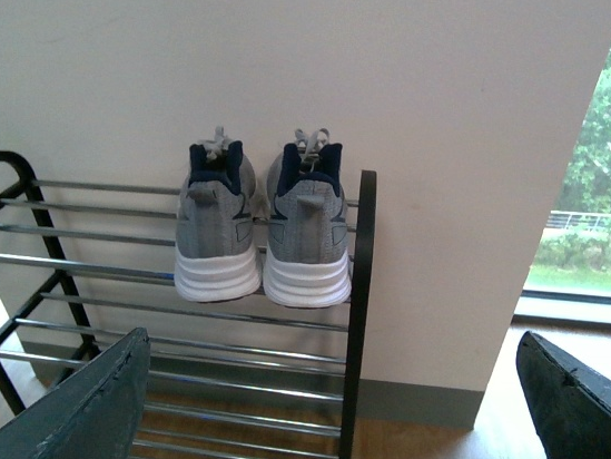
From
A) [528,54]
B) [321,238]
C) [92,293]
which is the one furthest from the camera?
[92,293]

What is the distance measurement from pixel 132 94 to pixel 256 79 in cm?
16.3

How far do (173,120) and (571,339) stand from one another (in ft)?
3.563

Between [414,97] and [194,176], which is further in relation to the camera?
[414,97]

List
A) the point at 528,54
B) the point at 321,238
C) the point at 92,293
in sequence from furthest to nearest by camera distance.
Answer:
the point at 92,293 → the point at 528,54 → the point at 321,238

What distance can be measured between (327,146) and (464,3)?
0.785 feet

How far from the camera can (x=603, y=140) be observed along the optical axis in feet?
3.199

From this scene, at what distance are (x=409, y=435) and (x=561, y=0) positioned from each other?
74.9 centimetres

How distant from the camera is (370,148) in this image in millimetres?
571

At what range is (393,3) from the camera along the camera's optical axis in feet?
1.587

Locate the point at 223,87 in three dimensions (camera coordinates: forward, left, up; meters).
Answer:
(0.548, 0.101, 0.174)

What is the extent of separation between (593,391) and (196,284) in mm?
354

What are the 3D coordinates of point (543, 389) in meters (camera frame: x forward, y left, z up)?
(0.089, -0.048, -0.032)

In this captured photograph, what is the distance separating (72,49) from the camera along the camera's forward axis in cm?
54.5

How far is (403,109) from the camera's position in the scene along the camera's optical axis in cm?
54.2

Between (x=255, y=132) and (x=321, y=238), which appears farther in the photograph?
(x=255, y=132)

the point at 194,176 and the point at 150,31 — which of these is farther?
the point at 150,31

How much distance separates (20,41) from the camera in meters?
0.547

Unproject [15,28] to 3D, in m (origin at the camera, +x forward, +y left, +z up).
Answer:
(0.539, 0.356, 0.246)

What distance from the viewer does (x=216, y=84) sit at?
0.547 meters

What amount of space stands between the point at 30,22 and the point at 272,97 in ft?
1.003

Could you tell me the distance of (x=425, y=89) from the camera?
0.527 meters

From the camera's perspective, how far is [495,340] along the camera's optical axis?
28.50 inches
